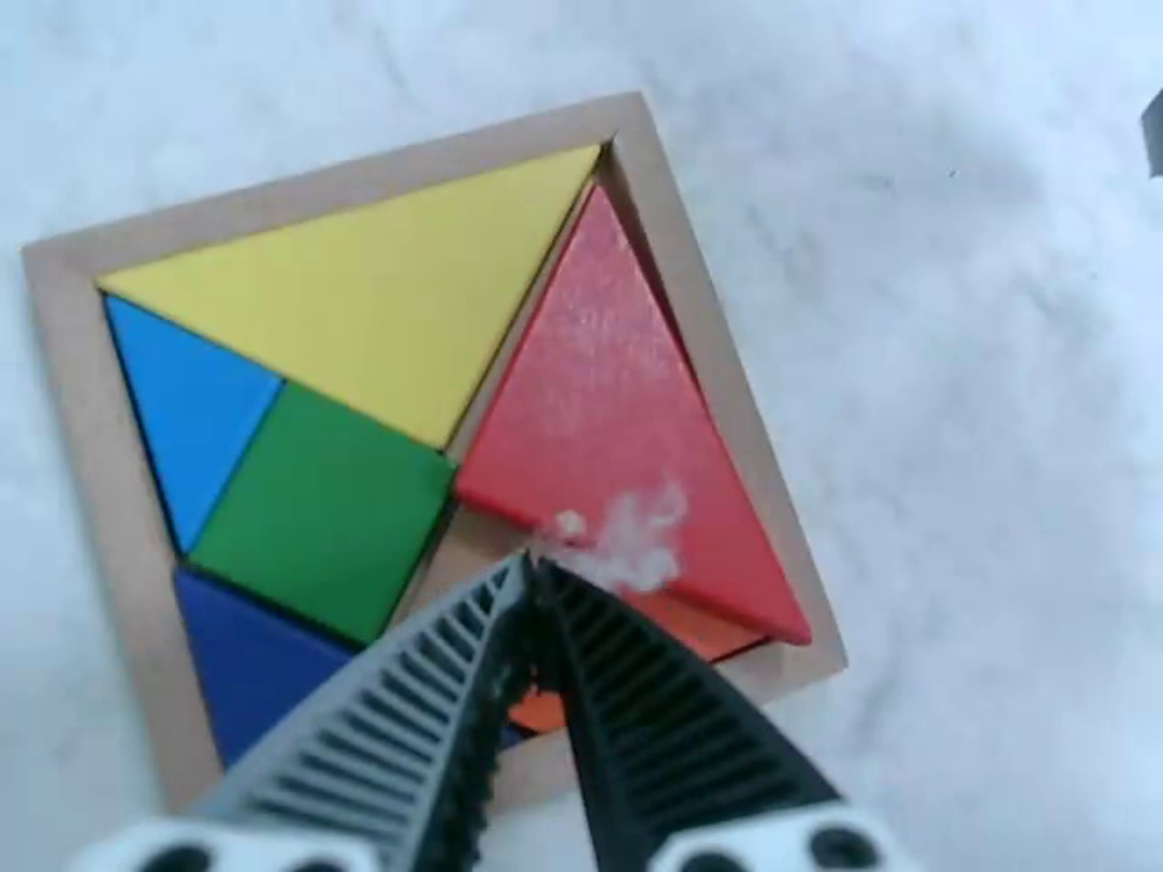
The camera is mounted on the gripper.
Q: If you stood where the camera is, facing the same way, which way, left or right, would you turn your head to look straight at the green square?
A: left
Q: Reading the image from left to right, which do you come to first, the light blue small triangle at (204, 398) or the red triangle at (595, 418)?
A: the light blue small triangle
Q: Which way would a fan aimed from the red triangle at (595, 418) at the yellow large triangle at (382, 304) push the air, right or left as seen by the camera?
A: left
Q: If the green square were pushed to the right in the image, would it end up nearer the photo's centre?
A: yes
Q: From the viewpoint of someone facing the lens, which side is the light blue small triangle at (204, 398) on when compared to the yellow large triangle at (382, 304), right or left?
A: right
